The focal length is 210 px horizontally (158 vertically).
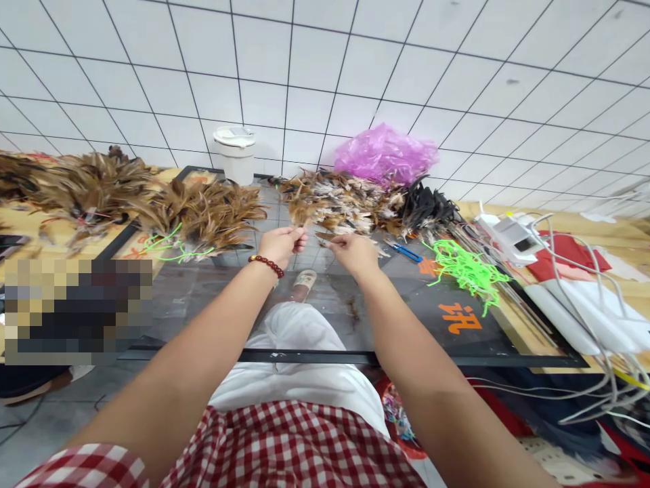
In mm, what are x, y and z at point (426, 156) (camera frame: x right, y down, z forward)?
(252, -288, 567)

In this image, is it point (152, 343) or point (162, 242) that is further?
point (162, 242)

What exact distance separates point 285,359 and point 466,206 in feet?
2.648

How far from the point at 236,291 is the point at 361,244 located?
0.223 m

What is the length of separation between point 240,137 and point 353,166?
10.36 inches

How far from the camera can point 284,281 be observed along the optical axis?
1.143 metres

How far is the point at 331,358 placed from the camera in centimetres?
29.5

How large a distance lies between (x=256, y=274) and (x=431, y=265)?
37.5cm

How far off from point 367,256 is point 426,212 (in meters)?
0.290

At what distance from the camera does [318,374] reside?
0.425 metres

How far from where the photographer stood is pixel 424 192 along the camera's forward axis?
588mm

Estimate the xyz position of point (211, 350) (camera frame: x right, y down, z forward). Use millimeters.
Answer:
(-121, 151, 215)

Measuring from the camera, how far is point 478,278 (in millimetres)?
444

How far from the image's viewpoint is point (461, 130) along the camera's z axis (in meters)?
0.545

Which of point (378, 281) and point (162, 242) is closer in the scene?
point (378, 281)

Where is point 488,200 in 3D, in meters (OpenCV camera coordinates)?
(0.541, -0.193, 0.770)

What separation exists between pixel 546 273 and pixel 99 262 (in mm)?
919

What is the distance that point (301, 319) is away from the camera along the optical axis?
1.940 ft

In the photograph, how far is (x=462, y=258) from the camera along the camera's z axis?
48.2cm

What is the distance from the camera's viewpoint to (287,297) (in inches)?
41.80
